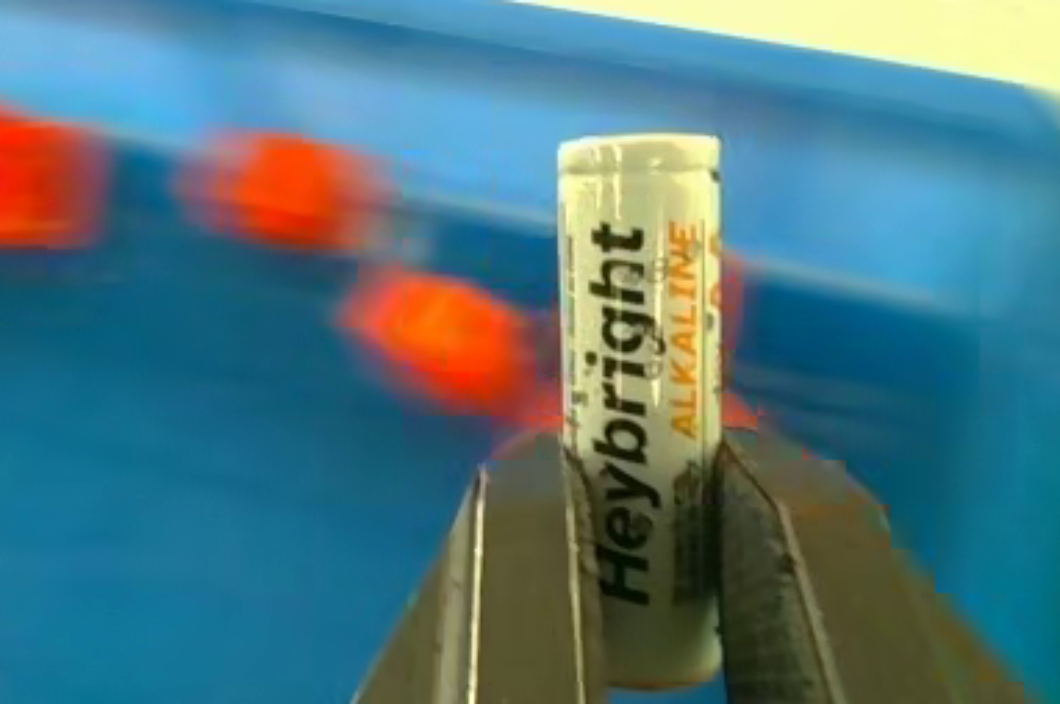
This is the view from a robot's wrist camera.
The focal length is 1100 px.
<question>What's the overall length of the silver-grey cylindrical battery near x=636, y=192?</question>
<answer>Looks like 2 inches.</answer>
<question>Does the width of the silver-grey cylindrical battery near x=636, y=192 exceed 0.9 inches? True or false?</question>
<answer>false</answer>
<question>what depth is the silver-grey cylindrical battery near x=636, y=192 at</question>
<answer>Roughly 3 inches.</answer>
